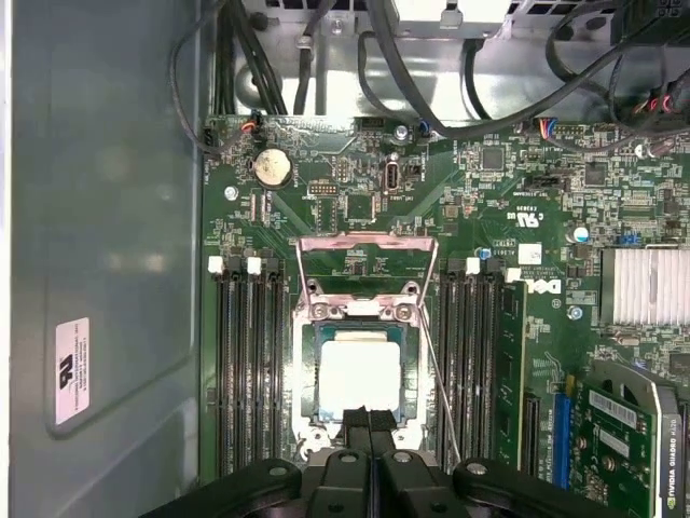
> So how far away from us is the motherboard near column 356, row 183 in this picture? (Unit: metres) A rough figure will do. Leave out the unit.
0.24
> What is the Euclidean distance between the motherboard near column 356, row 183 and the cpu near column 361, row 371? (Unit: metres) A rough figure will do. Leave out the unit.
0.11
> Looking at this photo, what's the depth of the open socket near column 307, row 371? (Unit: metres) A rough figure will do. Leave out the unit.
0.24
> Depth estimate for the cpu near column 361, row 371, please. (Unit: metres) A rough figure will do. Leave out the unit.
0.24
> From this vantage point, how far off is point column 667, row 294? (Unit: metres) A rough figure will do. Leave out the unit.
0.24
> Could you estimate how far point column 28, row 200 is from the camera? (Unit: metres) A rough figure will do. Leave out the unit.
0.11
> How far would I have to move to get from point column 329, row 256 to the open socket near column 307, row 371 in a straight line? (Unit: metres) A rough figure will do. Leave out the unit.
0.07
